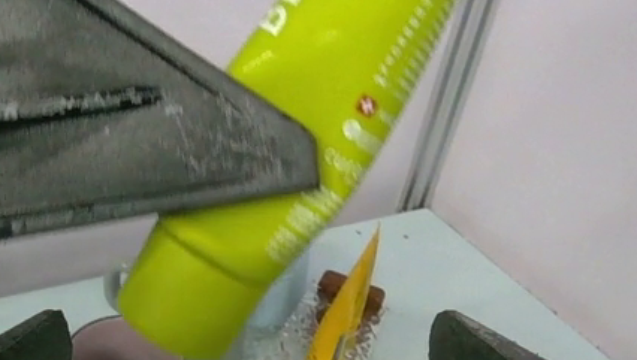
Question: Where along the depth axis is the spot at <551, 269>, counting from the camera?
Answer: about 0.760 m

Question: What's the range from the camera to the spot at <24, 262>?
Answer: about 0.639 m

Question: The spot at <453, 39> farther than the spot at <172, 11> by?
Answer: about 0.208 m

Question: Can you tell if the spot at <464, 100> is more than 2 m away from the camera?
Answer: no

Question: Could you figure out which of the spot at <301, 70> and the spot at <392, 145> is farther away?
Answer: the spot at <392, 145>

Question: Roughly how far is the spot at <551, 269> from the spot at <464, 100> in the actual scene?
Answer: about 0.232 m

